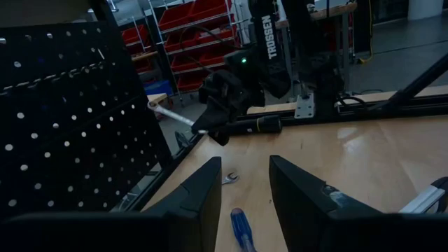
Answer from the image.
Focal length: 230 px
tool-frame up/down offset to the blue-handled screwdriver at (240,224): Down by 20.2 centimeters
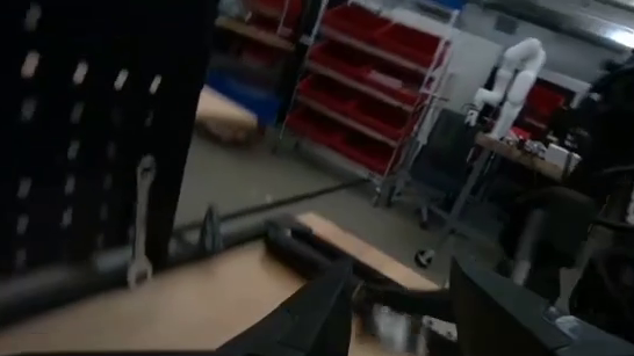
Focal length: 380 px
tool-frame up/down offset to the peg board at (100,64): Up by 6.5 centimeters
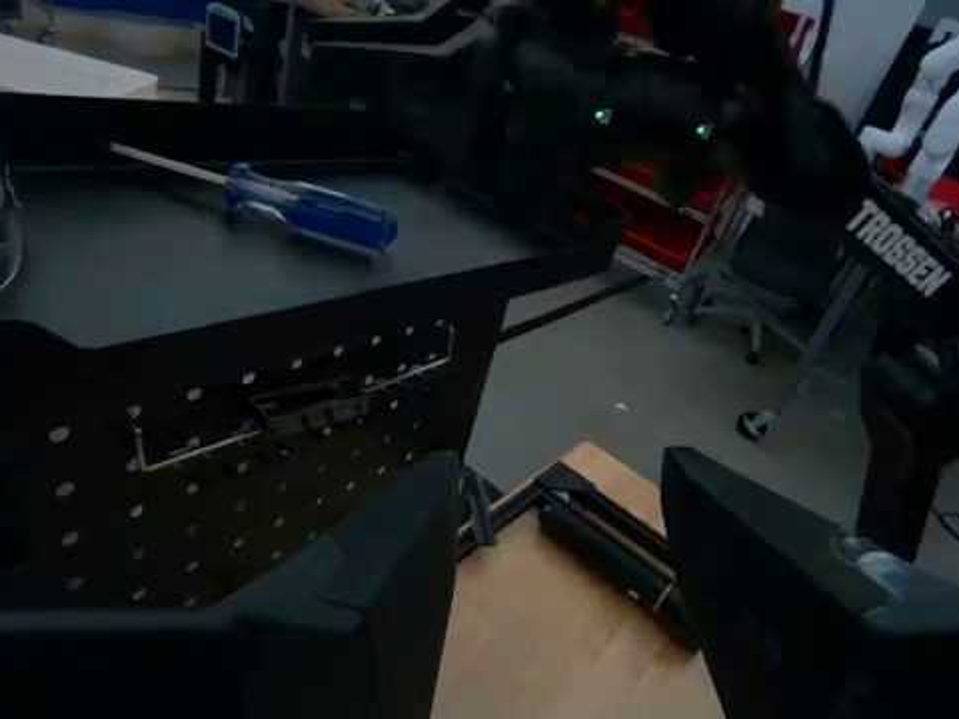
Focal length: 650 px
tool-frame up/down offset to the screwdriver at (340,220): Up by 1.0 centimeters
